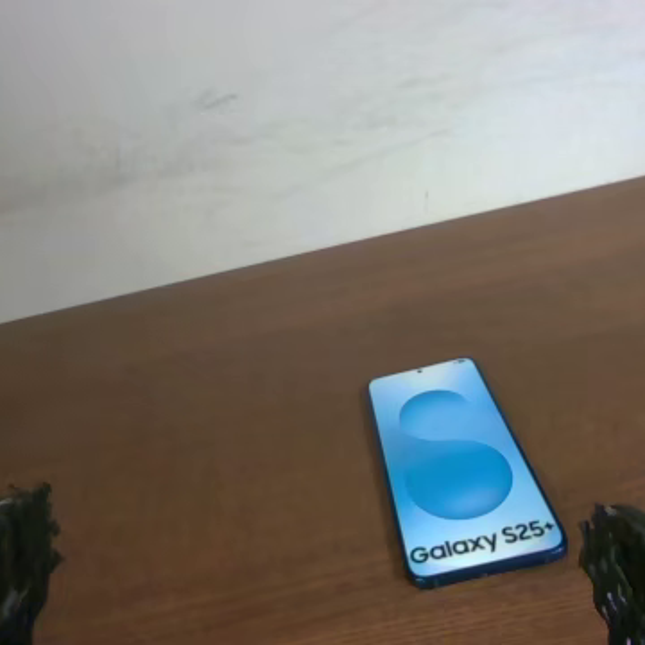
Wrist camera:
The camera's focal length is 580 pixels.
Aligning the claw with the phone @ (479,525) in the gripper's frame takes 7 cm to the right and 14 cm down.
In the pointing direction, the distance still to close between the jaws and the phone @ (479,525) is 14 cm.
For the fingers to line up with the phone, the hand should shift 7 cm to the right.
